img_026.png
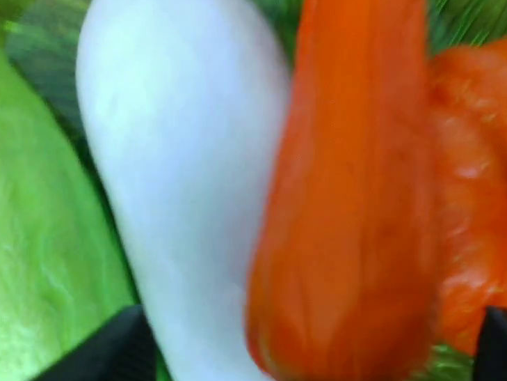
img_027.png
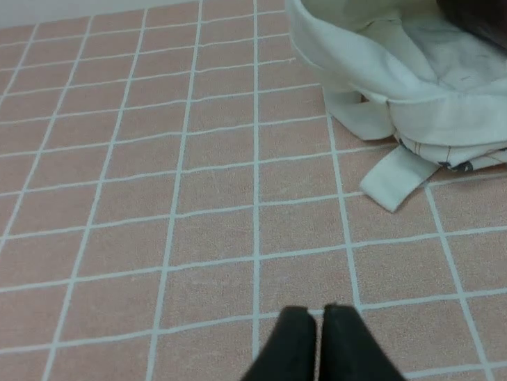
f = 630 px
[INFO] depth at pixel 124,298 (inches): 12.2
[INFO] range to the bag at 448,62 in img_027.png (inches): 16.0
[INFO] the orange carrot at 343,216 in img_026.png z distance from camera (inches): 4.1
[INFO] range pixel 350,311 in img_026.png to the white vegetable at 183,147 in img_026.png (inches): 2.3
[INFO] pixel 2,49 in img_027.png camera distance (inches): 21.5
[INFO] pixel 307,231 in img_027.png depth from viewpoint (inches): 12.7
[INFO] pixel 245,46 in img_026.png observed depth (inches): 5.8
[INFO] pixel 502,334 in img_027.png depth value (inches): 10.1
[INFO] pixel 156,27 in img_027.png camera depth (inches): 21.2
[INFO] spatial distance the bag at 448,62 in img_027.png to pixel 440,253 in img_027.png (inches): 6.4
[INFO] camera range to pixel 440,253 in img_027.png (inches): 11.7
